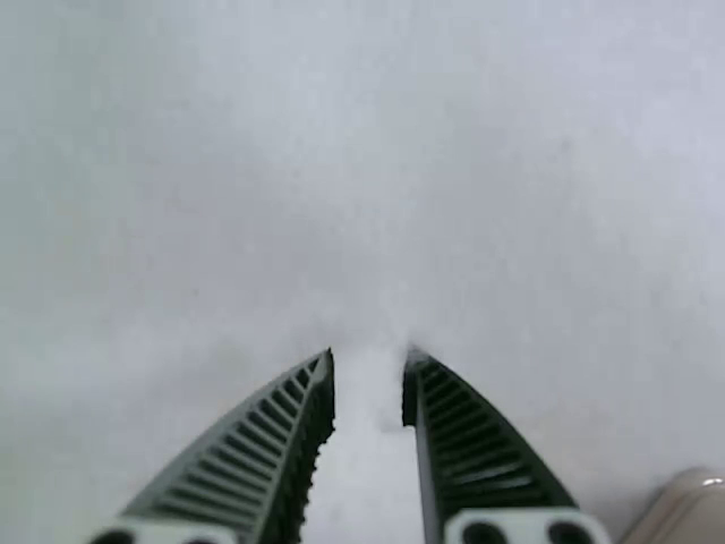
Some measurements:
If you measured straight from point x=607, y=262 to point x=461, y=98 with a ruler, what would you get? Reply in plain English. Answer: The actual distance between point x=607, y=262 and point x=461, y=98 is close to 0.059 m.
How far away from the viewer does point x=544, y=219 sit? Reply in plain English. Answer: The depth of point x=544, y=219 is 0.138 m.
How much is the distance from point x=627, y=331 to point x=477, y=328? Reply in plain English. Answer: Taking depth into account, point x=627, y=331 and point x=477, y=328 are 0.041 m apart.
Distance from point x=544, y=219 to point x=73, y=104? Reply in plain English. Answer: The straight-line distance between point x=73, y=104 and point x=544, y=219 is 0.128 m.
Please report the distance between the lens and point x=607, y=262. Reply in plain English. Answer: The range from the camera to point x=607, y=262 is 0.140 m.
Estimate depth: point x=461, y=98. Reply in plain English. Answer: The distance from the camera to point x=461, y=98 comes out to 0.134 m.
